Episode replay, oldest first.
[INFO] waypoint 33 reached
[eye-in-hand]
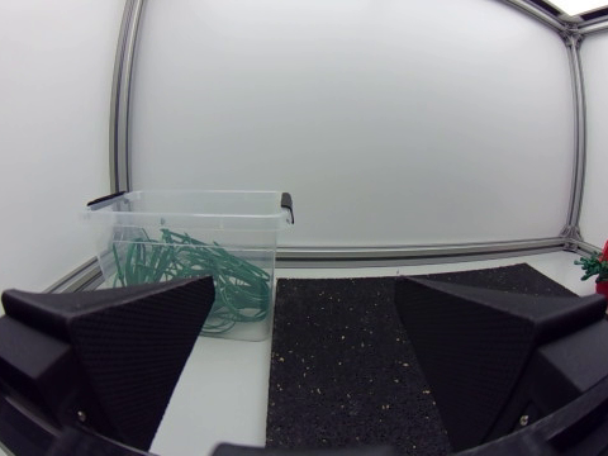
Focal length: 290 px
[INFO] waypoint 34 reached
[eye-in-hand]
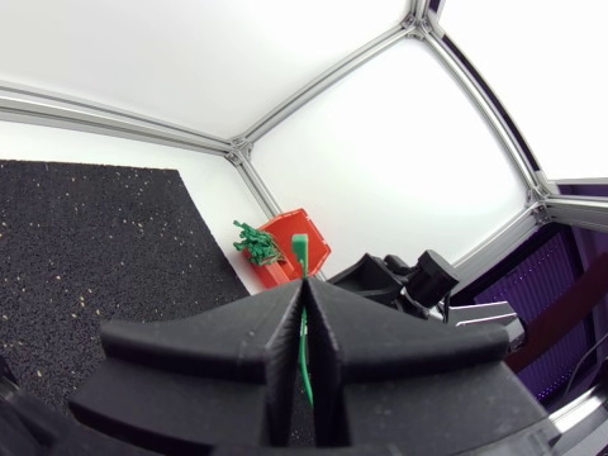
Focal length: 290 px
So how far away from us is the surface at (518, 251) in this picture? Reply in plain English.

It's 2189 mm away.

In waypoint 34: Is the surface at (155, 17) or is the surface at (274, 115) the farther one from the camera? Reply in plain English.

The surface at (274, 115) is further.

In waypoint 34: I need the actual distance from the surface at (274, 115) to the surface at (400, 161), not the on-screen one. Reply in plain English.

They're about 415 mm apart.

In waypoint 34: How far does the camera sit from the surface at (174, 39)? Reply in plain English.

Its depth is about 373 mm.

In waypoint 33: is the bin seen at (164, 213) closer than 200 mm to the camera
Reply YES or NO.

NO.

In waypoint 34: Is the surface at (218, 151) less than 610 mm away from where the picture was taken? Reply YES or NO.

NO.

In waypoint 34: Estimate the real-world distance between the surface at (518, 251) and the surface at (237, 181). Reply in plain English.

Close to 2656 mm.

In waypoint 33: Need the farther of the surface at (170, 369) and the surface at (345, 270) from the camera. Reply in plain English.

The farther one is the surface at (345, 270).

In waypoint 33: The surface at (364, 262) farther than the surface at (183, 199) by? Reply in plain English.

About 169 mm.

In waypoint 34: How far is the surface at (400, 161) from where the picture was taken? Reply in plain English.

It's about 805 mm away.

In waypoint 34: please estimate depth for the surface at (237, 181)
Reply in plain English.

Roughly 834 mm.

